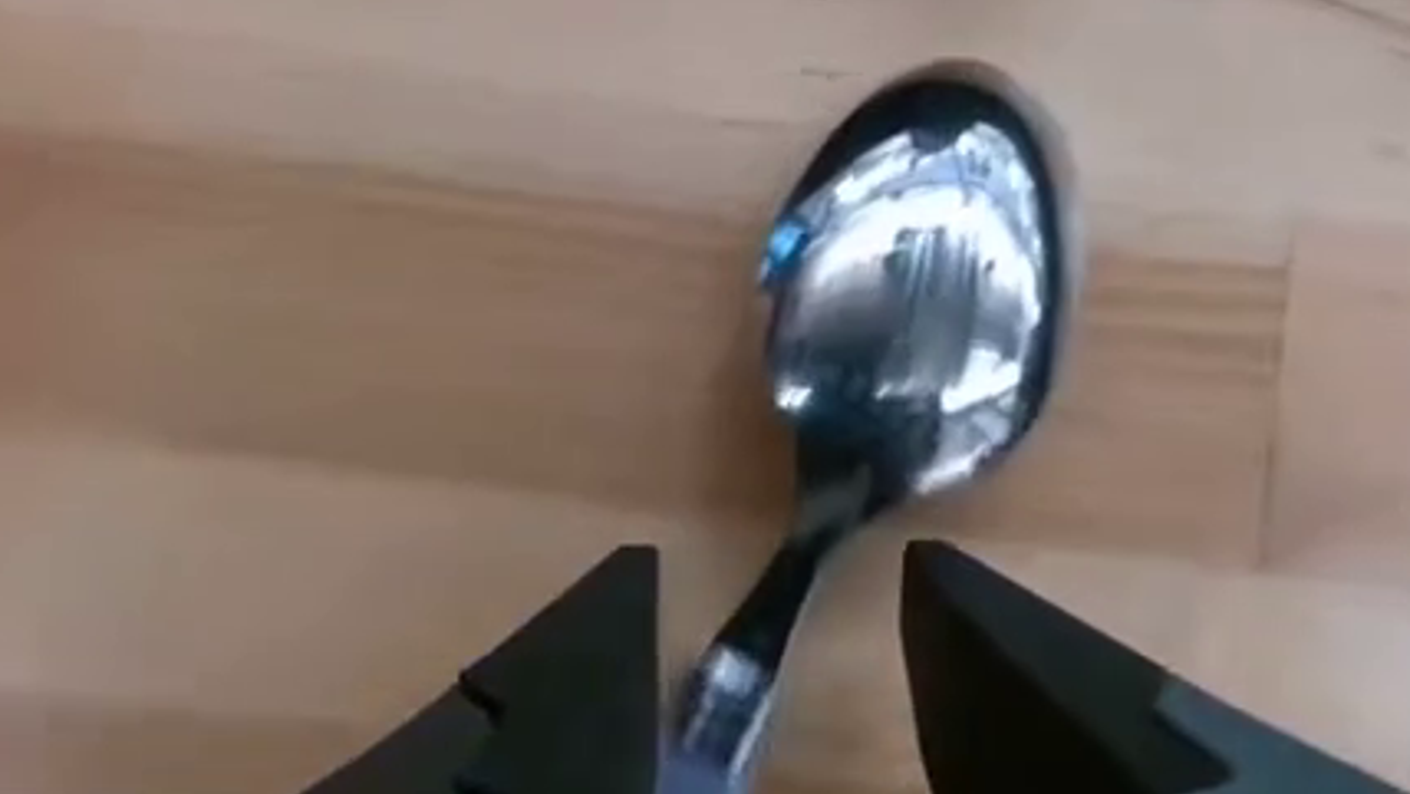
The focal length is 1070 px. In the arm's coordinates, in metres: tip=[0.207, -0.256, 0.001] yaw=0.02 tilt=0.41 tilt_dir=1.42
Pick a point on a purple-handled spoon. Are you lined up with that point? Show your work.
Purple-handled spoon: pixel (910, 308)
Going straight down, the gripper lands at: (775, 577)
Offset right in the picture ≈ 0.014 m
Offset up in the picture ≈ 0.030 m
Picture right, in the arm's axes = (cos(yaw), sin(yaw)) = (cos(0.02), sin(0.02)) = (1.000, 0.020)
Picture up, in the arm's axes = (-sin(yaw), cos(yaw)) = (-0.020, 1.000)
Move = offset right × picture right + offset up × picture up = 0.014 × (1.000, 0.020) + 0.030 × (-0.020, 1.000) = (0.013, 0.030) m
New position = tip + move = (0.207, -0.256) + (0.013, 0.030) = (0.220, -0.226) m
Distance to move = √(0.013² + 0.030²) = 0.033 m
Lined up (within 0.02 m)? 0.033 ≥ 0.02, so no
